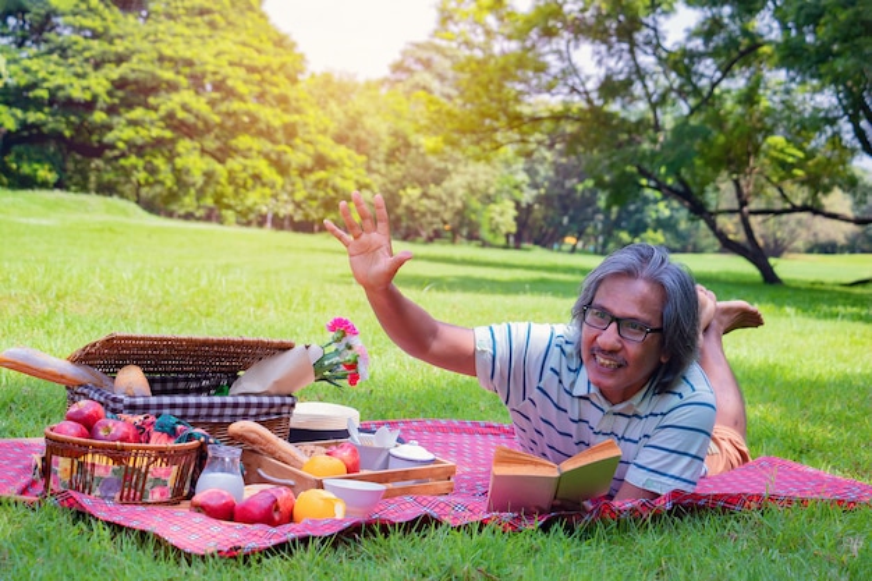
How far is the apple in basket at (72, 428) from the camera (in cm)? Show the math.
Opposite edges: (51, 426), (90, 434)
Real size ≈ 10.9 cm
Apparent size = sqrt((90 - 51)^2 + (434 - 426)^2) = 40 px
Focal length ≈ 960 px
Depth = focal length * real size / apparent size = 960 * 10.9 / 40 = 261.6 cm
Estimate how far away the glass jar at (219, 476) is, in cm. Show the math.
Opposite edges: (236, 446), (236, 502)
Real size ≈ 15.4 cm
Apparent size = 502 - 446 = 56 px
Depth = focal length * real size / apparent size = 960 * 15.4 / 56 = 264.0 cm
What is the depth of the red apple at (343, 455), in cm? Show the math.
Opposite edges: (331, 445), (359, 471)
Real size ≈ 11.3 cm
Apparent size = sqrt((359 - 331)^2 + (471 - 445)^2) = 38 px
Depth = focal length * real size / apparent size = 960 * 11.3 / 38 = 285.5 cm
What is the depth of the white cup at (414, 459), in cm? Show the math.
Opposite edges: (388, 459), (436, 459)
Real size ≈ 15.0 cm
Apparent size = 436 - 388 = 48 px
Depth = focal length * real size / apparent size = 960 * 15.0 / 48 = 300.0 cm
